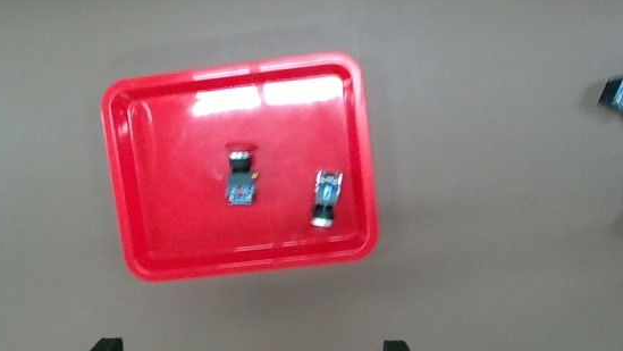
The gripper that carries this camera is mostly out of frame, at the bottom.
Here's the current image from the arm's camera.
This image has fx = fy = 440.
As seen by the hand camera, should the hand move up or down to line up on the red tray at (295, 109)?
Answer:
Up
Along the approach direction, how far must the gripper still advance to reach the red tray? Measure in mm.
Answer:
423 millimeters
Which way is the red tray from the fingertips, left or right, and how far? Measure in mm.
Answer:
Right: 26 millimeters
